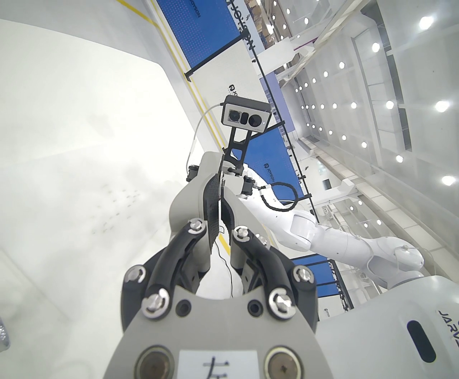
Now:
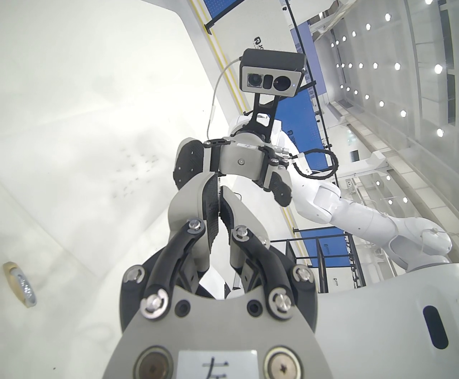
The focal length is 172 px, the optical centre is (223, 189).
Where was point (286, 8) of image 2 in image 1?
[255, 61]
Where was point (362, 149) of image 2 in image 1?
[332, 178]
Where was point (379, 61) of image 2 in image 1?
[338, 102]
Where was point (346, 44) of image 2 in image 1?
[308, 89]
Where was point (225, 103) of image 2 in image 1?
[205, 140]
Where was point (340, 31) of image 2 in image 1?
[302, 79]
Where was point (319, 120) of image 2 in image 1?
[291, 154]
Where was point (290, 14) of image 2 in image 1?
[259, 66]
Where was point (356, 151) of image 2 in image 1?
[327, 180]
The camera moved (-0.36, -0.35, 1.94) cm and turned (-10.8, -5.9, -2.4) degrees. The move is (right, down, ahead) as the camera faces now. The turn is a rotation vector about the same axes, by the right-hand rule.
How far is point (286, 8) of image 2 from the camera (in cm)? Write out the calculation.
In image 1: (255, 61)
Lens distortion: too large to triangulate
Depth ≈ 206.8 cm
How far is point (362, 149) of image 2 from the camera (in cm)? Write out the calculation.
In image 1: (332, 178)
Lens distortion: too large to triangulate
Depth ≈ 537.6 cm
